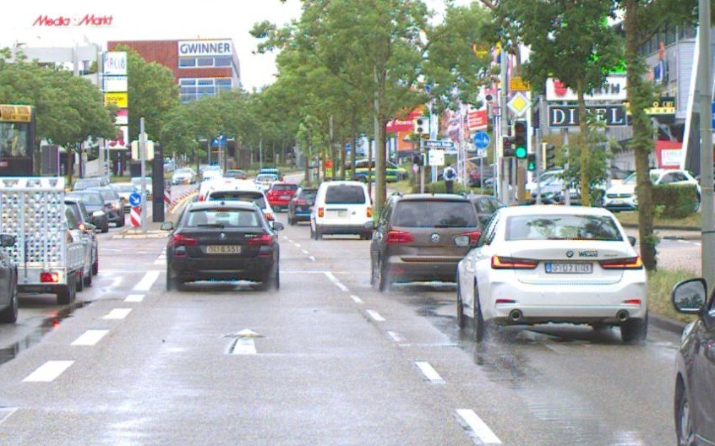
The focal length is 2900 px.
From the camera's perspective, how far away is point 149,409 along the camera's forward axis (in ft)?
67.8

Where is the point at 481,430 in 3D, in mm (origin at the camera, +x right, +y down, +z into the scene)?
(823, 1373, 19285)

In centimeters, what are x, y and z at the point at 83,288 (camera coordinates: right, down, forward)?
(-389, 93, 4102)

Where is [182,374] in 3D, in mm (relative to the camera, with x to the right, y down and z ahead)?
(-1491, 1288, 24695)

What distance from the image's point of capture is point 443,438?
1856cm

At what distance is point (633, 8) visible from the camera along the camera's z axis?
49.6 metres

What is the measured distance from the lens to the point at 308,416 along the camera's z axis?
20456mm

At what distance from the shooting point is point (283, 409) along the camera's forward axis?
2078cm

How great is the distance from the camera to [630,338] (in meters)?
30.8

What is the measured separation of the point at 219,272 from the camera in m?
46.6

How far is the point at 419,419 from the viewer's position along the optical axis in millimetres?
20060

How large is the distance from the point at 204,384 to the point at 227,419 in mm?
3620

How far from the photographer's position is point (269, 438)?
1845 centimetres
